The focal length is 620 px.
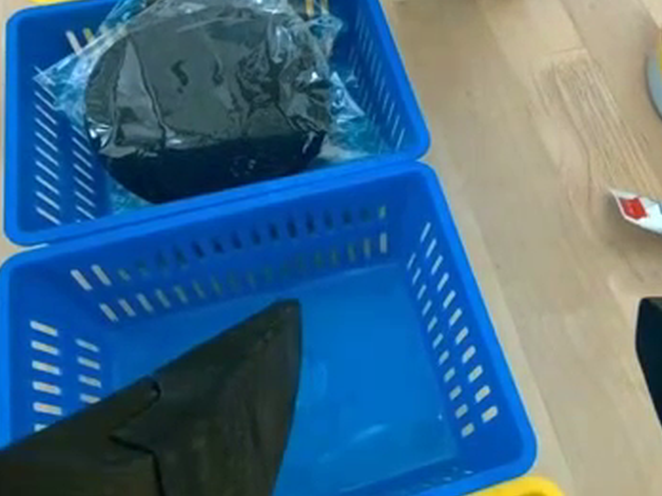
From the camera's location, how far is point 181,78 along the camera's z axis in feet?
0.790

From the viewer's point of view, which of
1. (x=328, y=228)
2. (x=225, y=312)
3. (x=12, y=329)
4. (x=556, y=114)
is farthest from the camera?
(x=556, y=114)

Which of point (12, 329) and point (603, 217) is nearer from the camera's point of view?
point (12, 329)

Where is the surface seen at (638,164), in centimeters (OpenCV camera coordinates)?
(15.1, -4.1, 28.5)

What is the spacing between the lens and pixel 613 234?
27.0 centimetres

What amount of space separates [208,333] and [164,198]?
59 millimetres

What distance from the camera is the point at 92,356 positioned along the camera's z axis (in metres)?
0.247

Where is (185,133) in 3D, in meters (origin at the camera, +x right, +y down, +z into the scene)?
(-0.056, -0.045, 0.246)

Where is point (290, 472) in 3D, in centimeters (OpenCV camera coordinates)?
(-1.4, 8.3, 23.6)

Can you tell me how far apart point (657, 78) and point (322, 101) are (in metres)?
0.173

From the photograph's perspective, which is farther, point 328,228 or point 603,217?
point 603,217

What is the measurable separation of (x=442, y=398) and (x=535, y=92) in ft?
0.548

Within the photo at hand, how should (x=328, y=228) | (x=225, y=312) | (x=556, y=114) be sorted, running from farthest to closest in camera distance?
1. (x=556, y=114)
2. (x=225, y=312)
3. (x=328, y=228)

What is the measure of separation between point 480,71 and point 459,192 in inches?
3.00

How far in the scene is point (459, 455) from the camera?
8.98 inches

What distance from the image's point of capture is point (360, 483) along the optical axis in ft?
0.759

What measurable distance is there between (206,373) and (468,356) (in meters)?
0.149

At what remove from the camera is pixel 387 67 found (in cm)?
24.7

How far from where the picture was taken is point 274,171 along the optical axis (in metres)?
0.256

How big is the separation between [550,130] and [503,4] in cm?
8.9

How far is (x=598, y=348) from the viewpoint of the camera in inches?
9.76

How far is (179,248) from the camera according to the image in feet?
0.753

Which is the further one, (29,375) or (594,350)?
(594,350)
